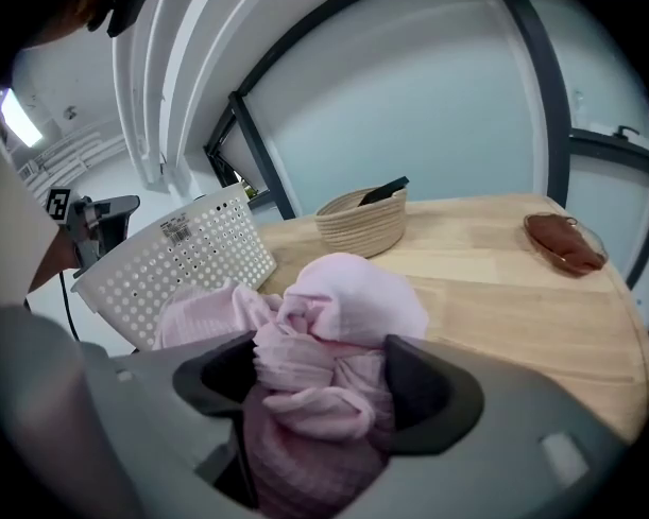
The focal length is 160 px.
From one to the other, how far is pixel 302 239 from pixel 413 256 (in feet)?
1.08

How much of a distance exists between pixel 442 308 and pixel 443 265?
0.240 feet

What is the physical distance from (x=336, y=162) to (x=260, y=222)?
1.27 m

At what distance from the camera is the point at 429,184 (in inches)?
27.17

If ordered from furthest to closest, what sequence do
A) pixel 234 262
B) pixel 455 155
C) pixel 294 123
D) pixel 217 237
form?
1. pixel 294 123
2. pixel 455 155
3. pixel 234 262
4. pixel 217 237

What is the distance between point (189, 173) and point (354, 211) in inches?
88.88

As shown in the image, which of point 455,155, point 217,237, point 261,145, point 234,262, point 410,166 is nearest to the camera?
point 217,237

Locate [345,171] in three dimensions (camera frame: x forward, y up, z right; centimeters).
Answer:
(91.0, 54.3, 13.3)

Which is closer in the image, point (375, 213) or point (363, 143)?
point (375, 213)

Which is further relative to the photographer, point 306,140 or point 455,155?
point 306,140

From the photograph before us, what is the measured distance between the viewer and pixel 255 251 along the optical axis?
1.046 feet

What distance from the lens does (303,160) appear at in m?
1.02

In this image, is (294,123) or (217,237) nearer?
(217,237)

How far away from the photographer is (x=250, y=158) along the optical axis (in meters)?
1.43

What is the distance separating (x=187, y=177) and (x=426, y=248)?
2.57 m

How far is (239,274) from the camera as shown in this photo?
28.6cm

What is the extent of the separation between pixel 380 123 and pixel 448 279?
2.785 ft

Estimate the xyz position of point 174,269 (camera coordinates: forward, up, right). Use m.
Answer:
(0.183, -0.015, -0.219)

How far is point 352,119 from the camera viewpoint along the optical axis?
684 mm

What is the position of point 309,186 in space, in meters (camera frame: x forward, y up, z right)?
(1.135, 0.550, -0.110)

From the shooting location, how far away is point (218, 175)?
1.62m

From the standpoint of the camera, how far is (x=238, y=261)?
0.28 metres

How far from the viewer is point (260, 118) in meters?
0.94
